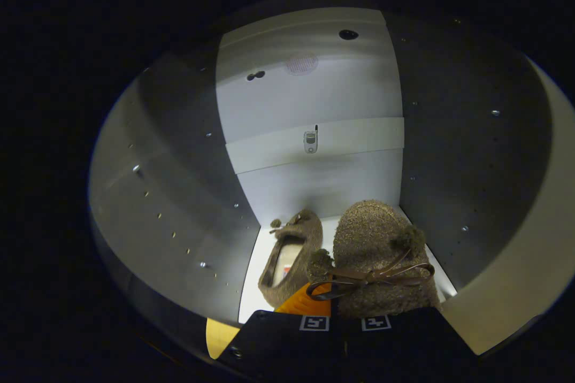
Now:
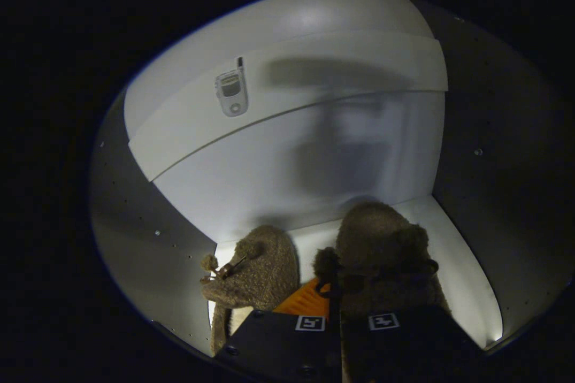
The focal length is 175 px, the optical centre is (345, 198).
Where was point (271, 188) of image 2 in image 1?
[316, 189]
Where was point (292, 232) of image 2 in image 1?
[320, 218]
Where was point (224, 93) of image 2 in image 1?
[307, 141]
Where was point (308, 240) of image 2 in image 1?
[328, 221]
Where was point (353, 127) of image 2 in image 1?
[359, 165]
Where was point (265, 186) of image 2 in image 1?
[313, 188]
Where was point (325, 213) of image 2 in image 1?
[339, 207]
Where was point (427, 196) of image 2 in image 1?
[395, 205]
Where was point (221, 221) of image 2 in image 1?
[276, 205]
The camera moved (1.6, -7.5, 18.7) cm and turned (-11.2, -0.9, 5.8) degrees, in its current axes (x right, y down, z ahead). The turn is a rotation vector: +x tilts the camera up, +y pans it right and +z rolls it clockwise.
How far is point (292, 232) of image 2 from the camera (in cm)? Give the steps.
In image 1: (320, 218)
Lens distortion: too large to triangulate
Depth by eye ≈ 22.7 cm
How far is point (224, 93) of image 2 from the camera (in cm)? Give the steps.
In image 1: (307, 141)
Lens distortion: too large to triangulate
Depth by eye ≈ 8.8 cm
